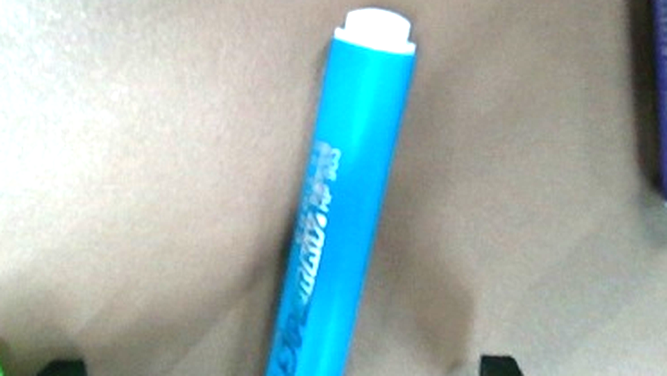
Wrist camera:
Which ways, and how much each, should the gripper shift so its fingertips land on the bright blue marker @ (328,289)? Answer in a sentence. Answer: Relative to the jaws and in their own frame, the bright blue marker @ (328,289) is 0.009 m to the right, 0.031 m up and 0.027 m back.
